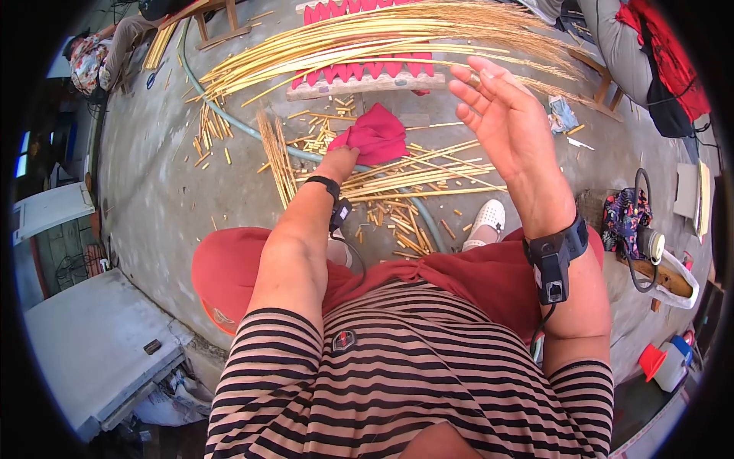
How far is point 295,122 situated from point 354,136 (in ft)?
0.694

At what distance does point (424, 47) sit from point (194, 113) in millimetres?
933

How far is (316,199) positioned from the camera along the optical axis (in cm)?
35.9

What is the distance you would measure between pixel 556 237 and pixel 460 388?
0.149m

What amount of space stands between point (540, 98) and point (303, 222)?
0.795 metres

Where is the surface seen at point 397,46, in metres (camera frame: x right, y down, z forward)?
(0.043, -0.315, 0.313)

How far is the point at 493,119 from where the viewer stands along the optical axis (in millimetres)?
200

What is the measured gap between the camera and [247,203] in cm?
73.1

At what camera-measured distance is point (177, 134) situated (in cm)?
72.1

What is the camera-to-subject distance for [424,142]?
2.042 ft

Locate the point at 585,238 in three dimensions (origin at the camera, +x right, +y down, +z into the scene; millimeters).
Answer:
(206, 9, 158)

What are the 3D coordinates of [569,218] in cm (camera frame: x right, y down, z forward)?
(18.0, -1.0, 15.9)

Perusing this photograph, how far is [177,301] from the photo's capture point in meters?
0.937

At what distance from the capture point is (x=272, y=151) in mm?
648

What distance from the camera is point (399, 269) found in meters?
0.376

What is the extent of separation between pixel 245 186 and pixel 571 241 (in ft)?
2.811

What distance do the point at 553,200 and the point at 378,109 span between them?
0.534m

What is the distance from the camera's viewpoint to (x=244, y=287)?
29.2 centimetres
